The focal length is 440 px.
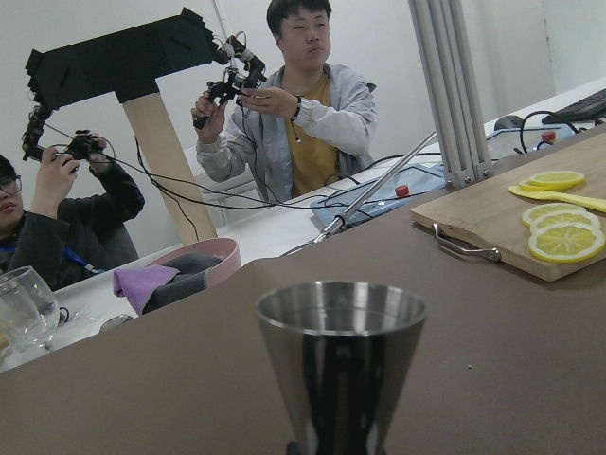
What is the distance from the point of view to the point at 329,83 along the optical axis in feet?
4.56

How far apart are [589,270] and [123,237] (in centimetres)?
136.5

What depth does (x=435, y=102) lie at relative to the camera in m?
0.61

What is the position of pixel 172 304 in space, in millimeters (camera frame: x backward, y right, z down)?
(-573, -170, 97)

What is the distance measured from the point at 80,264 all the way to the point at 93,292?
8.84 inches

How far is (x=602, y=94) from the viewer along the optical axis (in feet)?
4.11

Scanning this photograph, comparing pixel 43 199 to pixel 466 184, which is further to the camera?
pixel 43 199

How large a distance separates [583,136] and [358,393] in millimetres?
763

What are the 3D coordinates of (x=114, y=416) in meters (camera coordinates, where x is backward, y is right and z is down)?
(-0.385, -0.166, 0.163)

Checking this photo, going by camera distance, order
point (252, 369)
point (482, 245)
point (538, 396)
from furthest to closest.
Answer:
1. point (482, 245)
2. point (252, 369)
3. point (538, 396)

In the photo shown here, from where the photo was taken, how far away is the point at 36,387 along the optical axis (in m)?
0.47

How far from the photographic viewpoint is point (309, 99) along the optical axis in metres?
1.38

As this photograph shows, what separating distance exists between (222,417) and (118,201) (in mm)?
1243

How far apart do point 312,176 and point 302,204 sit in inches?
10.56

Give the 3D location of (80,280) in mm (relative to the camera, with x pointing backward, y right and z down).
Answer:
(-1227, -621, 139)

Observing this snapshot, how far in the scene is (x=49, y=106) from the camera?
1.00 meters

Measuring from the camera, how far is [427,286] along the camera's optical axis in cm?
42.8

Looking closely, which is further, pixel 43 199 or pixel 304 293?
pixel 43 199

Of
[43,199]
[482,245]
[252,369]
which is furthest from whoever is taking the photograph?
[43,199]

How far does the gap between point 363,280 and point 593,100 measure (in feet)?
3.68

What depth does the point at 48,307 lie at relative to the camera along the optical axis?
61.3cm

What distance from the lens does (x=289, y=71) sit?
136.5cm

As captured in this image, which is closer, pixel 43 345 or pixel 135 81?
pixel 43 345
